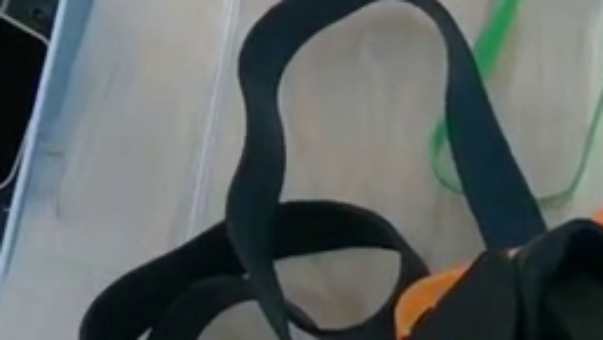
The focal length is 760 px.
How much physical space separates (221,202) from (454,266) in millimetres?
62

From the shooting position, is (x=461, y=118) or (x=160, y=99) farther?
(x=160, y=99)

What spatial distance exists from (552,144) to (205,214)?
0.089 metres

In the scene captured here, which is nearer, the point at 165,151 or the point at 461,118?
the point at 461,118

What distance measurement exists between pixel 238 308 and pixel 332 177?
39mm

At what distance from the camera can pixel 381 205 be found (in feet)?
0.604

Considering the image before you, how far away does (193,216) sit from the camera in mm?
201

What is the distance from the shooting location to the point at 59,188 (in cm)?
21.4

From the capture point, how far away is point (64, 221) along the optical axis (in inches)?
8.32

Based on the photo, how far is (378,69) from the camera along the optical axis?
7.59 inches

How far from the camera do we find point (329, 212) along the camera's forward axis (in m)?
0.182

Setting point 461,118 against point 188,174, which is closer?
point 461,118

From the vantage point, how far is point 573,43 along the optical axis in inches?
7.00

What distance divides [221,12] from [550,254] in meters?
0.137

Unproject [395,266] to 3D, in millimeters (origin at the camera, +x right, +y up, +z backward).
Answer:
(23, -23, -178)

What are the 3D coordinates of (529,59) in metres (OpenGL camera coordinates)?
(0.056, 0.027, -0.181)

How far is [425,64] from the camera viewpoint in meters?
0.189

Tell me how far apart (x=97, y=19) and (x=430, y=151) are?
0.337 ft

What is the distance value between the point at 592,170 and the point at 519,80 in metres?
0.028

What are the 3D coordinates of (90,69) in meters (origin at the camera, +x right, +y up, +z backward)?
(-0.056, 0.028, -0.220)

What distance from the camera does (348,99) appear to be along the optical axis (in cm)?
19.4
